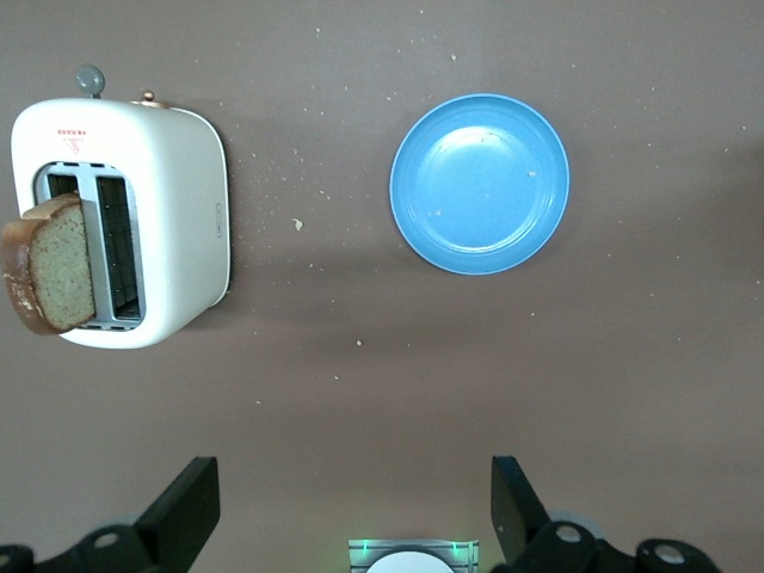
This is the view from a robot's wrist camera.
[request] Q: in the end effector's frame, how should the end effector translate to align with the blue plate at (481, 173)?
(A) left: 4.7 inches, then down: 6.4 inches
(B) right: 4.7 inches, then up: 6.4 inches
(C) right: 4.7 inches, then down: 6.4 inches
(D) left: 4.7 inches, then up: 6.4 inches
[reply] (B)
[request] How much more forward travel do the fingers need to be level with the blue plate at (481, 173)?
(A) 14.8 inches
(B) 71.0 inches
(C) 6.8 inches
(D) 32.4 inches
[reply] (A)
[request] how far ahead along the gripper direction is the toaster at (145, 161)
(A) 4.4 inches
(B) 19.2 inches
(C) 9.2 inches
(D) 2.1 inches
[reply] (C)
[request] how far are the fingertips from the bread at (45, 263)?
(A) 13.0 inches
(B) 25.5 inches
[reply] (A)
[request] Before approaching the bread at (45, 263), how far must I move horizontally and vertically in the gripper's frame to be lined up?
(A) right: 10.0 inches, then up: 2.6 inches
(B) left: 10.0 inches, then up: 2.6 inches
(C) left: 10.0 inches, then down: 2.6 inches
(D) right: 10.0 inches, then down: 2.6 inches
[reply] (B)
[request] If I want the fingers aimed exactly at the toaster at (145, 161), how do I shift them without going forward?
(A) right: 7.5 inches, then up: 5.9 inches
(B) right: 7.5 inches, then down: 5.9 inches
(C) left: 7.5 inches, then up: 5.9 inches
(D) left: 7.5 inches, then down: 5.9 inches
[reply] (C)
